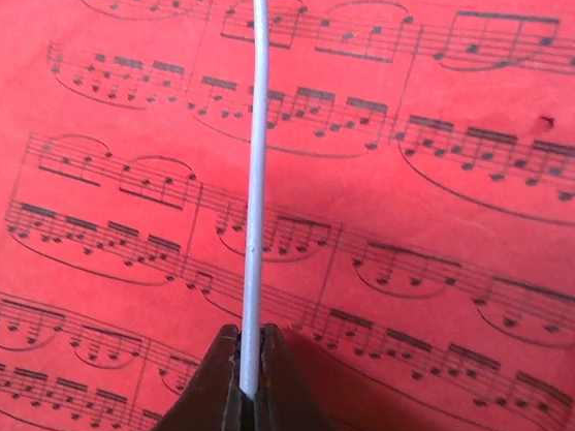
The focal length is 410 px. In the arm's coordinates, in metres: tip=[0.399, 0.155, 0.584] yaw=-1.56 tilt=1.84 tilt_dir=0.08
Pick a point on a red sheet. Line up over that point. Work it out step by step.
Red sheet: at (121, 121)
Going straight down, the gripper lands at: (250, 339)
Error right in the picture ≈ -0.052 m
Error up in the picture ≈ 0.044 m
Picture right, in the arm's axes = (cos(yaw), sin(yaw)) = (cos(-1.56), sin(-1.56)) = (0.011, -1.000)
Picture up, in the arm's axes = (-sin(yaw), cos(yaw)) = (1.000, 0.011)
Move = error right · picture right + error up · picture up = -0.052 · (0.011, -1.000) + 0.044 · (1.000, 0.011) = (0.043, 0.052) m
New position = tip + move = (0.399, 0.155) + (0.043, 0.052) = (0.442, 0.207) m
Length of the move = √(0.043² + 0.052²) = 0.067 m
Lined up already (within 0.02 m)? 0.067 ≥ 0.02, so no
